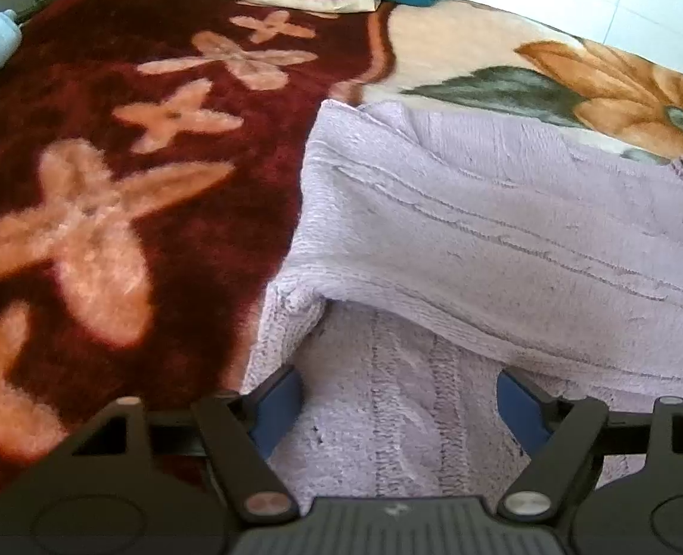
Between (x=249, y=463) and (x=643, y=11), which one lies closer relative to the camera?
(x=249, y=463)

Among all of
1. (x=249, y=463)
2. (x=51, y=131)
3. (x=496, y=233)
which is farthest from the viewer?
(x=51, y=131)

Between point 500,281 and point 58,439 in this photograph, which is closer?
point 58,439

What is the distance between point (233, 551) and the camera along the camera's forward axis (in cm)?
5.1

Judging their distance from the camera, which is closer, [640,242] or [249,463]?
[249,463]

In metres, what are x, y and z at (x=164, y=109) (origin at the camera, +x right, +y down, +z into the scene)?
(-0.137, -0.124, 0.299)

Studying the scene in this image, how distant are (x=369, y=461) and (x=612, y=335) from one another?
12.5cm

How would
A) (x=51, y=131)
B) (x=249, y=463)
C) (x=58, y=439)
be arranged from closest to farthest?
(x=249, y=463)
(x=58, y=439)
(x=51, y=131)

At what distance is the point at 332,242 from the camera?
0.185m

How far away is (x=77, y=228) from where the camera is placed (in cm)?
20.6

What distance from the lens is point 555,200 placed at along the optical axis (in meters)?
0.239

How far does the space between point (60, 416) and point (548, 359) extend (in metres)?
0.193

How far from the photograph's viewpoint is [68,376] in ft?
0.499

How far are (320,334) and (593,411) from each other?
0.107 meters

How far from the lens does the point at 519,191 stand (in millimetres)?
242

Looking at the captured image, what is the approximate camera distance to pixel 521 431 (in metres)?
0.115

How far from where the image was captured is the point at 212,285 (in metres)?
0.191

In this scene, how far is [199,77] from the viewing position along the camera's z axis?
329 mm

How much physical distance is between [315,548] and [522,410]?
0.279 feet

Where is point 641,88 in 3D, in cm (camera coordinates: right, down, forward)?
(42.4, -27.6, 48.7)

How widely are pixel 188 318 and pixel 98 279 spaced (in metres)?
0.054

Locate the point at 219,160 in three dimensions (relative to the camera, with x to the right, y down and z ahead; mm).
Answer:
(-78, -72, 264)

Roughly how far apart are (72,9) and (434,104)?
0.431 metres
